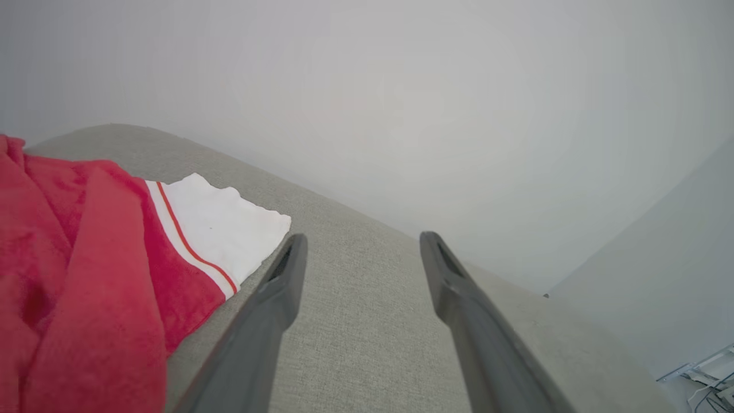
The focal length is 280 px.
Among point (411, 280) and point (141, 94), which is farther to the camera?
point (141, 94)

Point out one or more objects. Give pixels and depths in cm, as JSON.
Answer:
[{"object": "garment", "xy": [74, 275], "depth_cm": 15.6}]

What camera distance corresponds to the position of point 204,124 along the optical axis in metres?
0.52

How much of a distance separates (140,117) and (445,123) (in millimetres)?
555

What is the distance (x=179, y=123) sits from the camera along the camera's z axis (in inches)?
20.45

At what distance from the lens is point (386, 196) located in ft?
1.90

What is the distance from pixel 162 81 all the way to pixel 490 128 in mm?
575

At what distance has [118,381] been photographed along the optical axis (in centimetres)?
13.8

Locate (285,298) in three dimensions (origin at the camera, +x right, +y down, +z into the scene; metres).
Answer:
(-0.024, 0.030, 0.084)

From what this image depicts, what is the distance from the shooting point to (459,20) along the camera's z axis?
408 millimetres

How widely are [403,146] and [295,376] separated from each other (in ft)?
1.31

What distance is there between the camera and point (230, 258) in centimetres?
27.2

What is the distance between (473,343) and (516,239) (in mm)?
654

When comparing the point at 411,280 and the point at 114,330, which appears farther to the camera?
the point at 411,280

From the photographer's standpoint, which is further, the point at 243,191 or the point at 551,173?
the point at 551,173

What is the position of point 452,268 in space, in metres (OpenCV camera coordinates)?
(0.026, 0.021, 0.086)

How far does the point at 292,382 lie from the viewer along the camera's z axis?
8.38 inches

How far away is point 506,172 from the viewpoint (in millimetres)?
547
